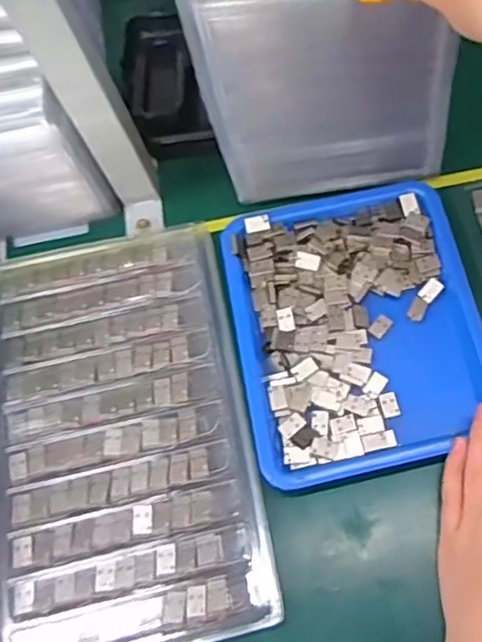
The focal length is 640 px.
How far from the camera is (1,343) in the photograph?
496mm

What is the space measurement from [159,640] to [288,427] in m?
0.15

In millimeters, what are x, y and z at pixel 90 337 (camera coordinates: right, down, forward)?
(-105, 13, 493)

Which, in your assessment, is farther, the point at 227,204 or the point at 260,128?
the point at 227,204

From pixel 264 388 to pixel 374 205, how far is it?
0.17 m

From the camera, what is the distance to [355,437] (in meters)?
0.43

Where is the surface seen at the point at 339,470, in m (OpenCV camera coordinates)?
(0.069, 0.102, 0.426)

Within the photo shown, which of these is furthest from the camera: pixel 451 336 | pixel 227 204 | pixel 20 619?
pixel 227 204

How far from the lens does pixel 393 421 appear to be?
1.442ft

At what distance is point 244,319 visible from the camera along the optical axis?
0.48 meters

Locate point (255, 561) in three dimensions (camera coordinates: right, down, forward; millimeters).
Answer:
(11, 154, 407)

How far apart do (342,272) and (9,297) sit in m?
0.25

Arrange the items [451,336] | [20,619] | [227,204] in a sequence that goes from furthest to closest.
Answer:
1. [227,204]
2. [451,336]
3. [20,619]

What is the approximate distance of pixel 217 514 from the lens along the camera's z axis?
42.2 cm

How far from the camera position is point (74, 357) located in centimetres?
48.7

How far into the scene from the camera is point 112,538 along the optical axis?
428 millimetres

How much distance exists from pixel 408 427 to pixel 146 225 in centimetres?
27.3

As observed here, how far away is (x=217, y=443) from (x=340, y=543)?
0.11 m

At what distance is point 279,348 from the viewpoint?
47.4 centimetres

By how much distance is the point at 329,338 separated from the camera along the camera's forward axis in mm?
470

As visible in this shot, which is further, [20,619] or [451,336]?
[451,336]

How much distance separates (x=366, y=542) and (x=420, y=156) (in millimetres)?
303

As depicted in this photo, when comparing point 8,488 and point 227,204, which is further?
point 227,204
